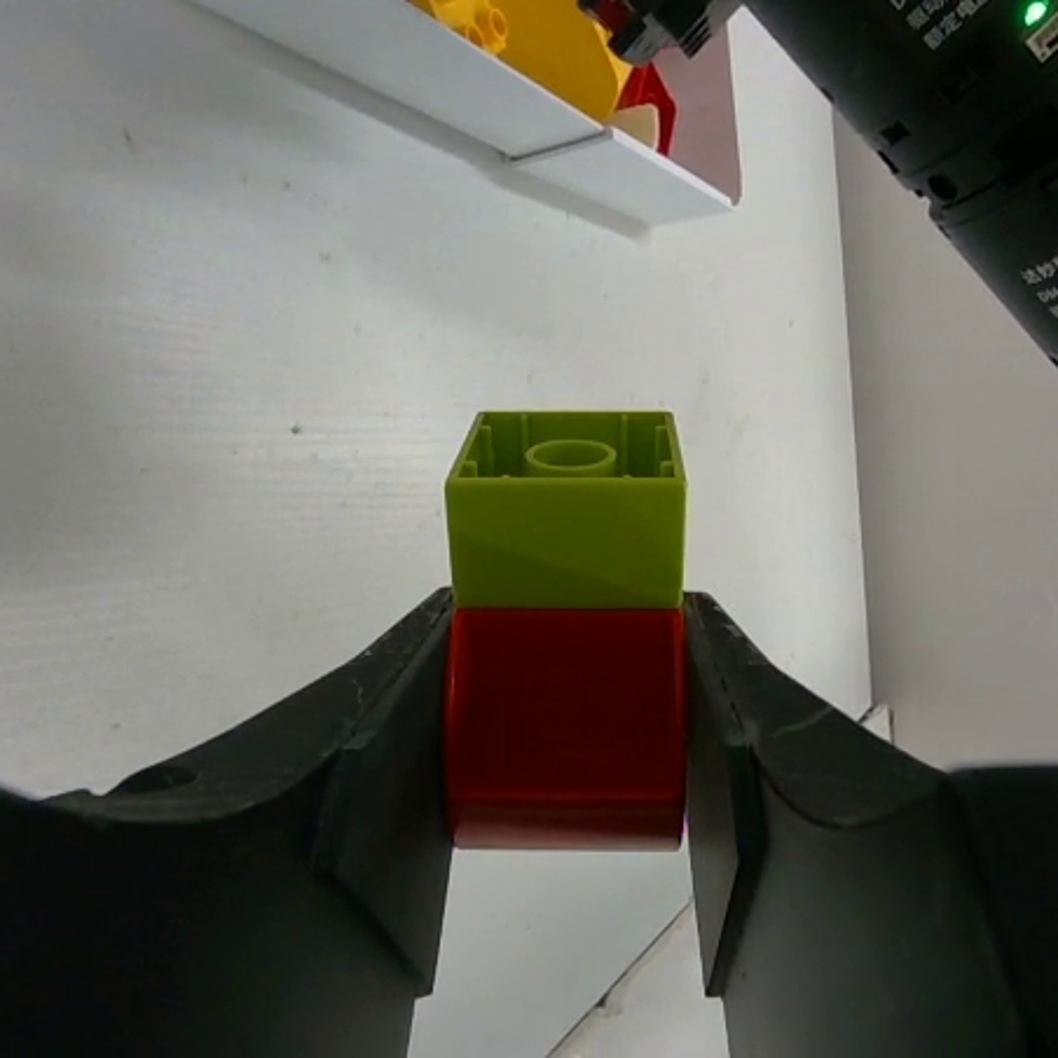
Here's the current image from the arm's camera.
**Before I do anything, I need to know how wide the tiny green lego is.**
about 1.2 in

